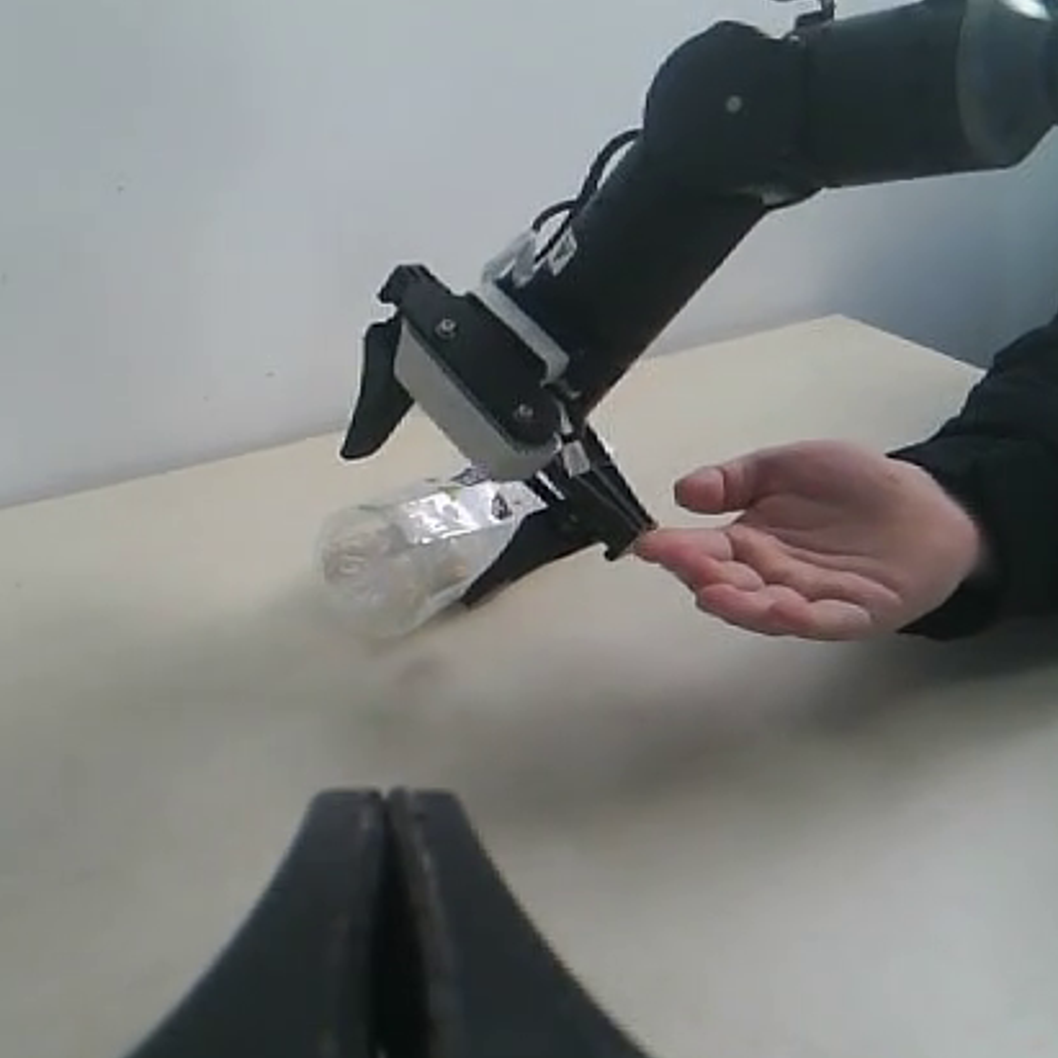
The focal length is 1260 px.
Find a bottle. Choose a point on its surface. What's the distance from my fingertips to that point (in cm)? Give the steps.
Where the fingertips would meet: pixel (401, 883), depth ~ 12.0 cm
Bottle: pixel (402, 552), depth ~ 57.8 cm
Ahead = object depth - fingertip depth = 57.8 - 12.0 = 45.8 cm
Right of the fingertips ~ 0.7 cm
Down from the fingertips ~ -2.9 cm
Distance = sqrt(ahead**2 + right**2 + down**2) = sqrt(45.8**2 + 0.7**2 + (-2.9)**2) = 45.9 cm
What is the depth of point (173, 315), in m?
0.725
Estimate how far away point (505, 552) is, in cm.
62.3
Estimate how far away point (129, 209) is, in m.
0.679
